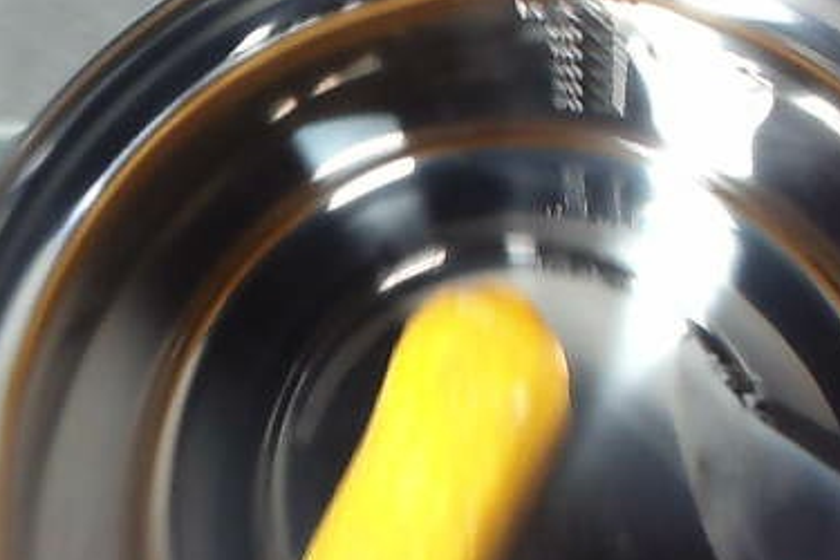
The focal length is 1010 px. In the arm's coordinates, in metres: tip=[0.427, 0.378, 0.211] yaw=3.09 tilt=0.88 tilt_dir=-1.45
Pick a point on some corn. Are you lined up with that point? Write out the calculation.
Corn: pixel (424, 502)
Where the gripper would land if lowered straight down: (422, 520)
Error right in the picture ≈ 0.001 m
Error up in the picture ≈ 0.004 m
Picture right, in the arm's axes = (cos(yaw), sin(yaw)) = (cos(3.09), sin(3.09)) = (-0.999, 0.052)
Picture up, in the arm's axes = (-sin(yaw), cos(yaw)) = (-0.052, -0.999)
Move = error right · picture right + error up · picture up = 0.001 · (-0.999, 0.052) + 0.004 · (-0.052, -0.999) = (-0.001, -0.004) m
Target = tip + move = (0.427, 0.378) + (-0.001, -0.004) = (0.426, 0.374) m
Length of the move = √((-0.001)² + (-0.004)²) = 0.004 m
Lined up (within 0.02 m)? 0.004 < 0.02, so yes
